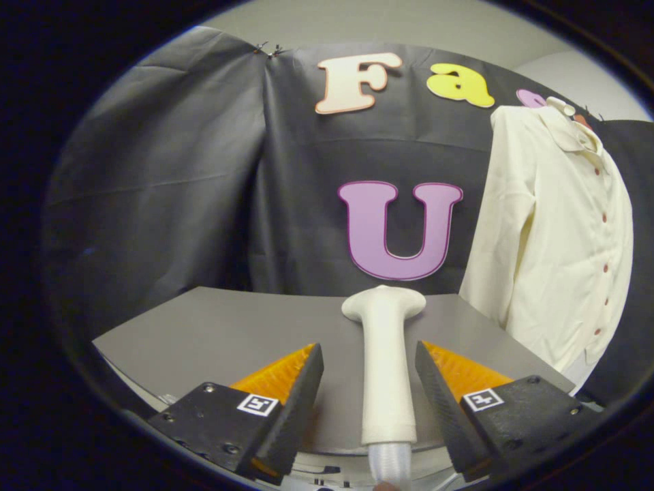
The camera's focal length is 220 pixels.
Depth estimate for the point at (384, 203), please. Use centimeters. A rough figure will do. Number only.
55
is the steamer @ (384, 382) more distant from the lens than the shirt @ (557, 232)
no
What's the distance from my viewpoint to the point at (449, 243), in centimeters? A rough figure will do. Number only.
50
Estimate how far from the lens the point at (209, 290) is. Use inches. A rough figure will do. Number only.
15
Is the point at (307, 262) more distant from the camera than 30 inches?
no
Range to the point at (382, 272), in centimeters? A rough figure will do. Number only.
59
